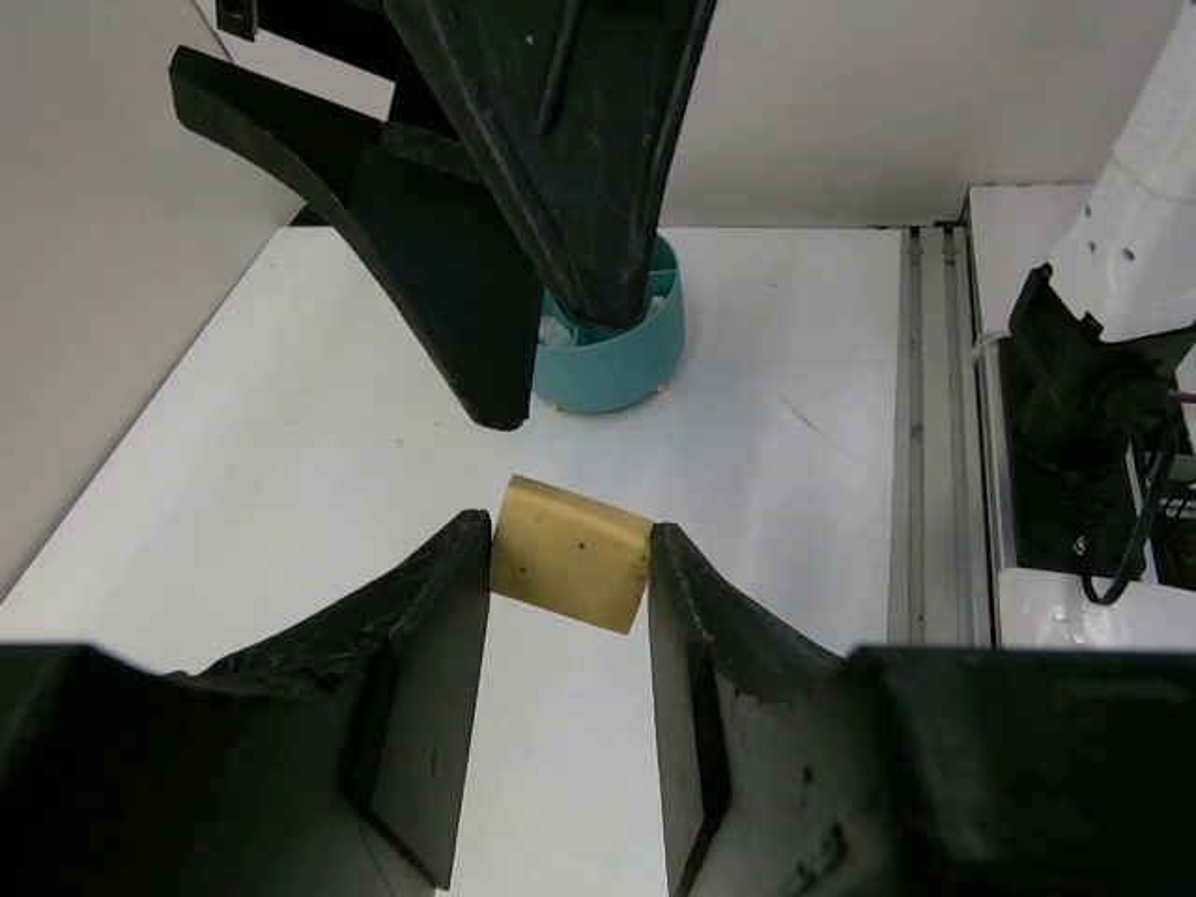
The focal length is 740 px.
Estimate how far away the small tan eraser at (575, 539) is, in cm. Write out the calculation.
True size ≈ 2.2 cm
Endpoints: (552, 609), (589, 499)
Apparent size = √((589 − 552)² + (609 − 499)²) = 116 px
Depth = focal length × true size / apparent size = 740 × 2.2 / 116 = 14.0 cm
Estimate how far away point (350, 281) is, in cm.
77.8
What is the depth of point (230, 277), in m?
0.815
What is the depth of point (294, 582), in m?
0.564
